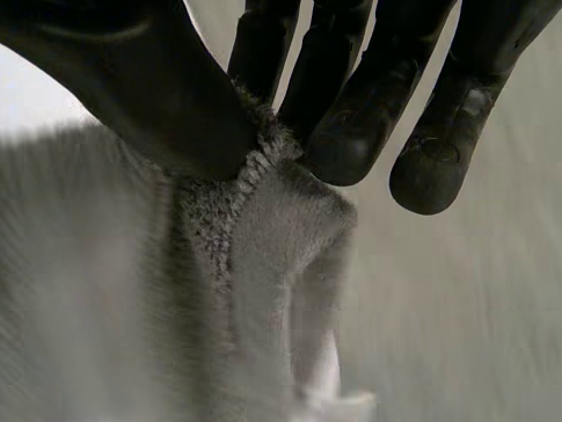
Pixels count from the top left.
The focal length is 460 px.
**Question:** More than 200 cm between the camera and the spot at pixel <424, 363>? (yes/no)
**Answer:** no

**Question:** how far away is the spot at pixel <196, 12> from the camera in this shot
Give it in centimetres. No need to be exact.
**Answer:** The spot at pixel <196, 12> sits about 59 cm away.

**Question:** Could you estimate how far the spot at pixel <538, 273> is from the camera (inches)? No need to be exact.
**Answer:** Depth: 22 in.

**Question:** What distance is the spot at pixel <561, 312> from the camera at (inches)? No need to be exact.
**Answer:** Depth: 22 in.

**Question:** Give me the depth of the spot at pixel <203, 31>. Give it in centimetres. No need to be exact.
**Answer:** The depth is 59 cm.

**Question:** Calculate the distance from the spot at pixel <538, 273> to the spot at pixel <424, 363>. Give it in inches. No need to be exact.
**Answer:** Around 8 in.

